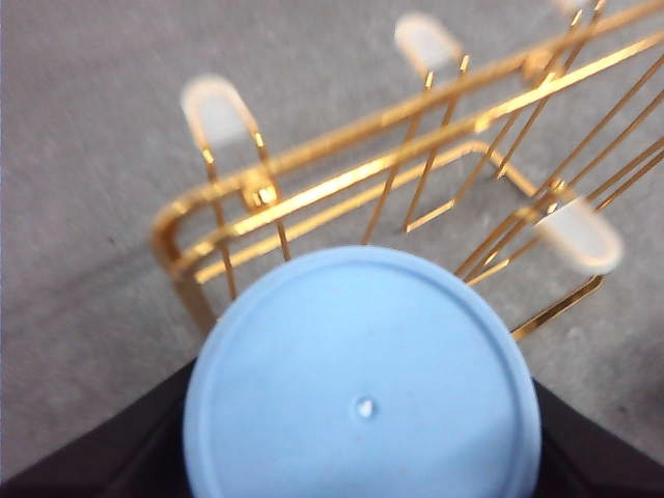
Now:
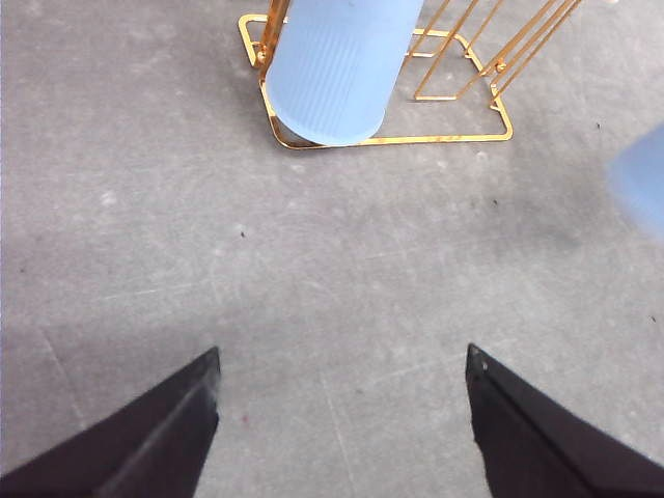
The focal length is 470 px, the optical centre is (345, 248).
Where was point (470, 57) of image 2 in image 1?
[504, 174]
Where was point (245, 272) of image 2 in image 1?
out of view
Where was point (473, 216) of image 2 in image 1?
hidden
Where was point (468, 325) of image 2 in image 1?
out of view
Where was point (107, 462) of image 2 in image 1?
on the gripper
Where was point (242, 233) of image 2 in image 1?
out of view
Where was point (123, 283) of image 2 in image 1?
out of view
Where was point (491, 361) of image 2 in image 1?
on the gripper
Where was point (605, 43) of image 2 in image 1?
out of view
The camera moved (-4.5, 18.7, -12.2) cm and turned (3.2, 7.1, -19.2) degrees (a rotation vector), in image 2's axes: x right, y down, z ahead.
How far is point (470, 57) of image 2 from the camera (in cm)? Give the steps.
Same point in image 1: (504, 174)
Lens distortion: small
With the camera's turn undone = (504, 174) rotated by (-3.2, -7.1, 19.2) degrees = (452, 247)
Shift in y = 247 − 57 = 190 px
Pixels from centre = 247 − 248 = -1 px
Depth = (focal length × move down − pixels from centre × move ahead) ÷ shift = (470 × 18.7 − (-1) × (-12.2)) ÷ 190 = (8789 − 12.2) ÷ 190 = 8776.8 ÷ 190 = 46.2 cm
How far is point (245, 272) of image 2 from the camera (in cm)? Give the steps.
Same point in image 1: out of view, so can't triangulate
Depth ≈ 29.2 cm
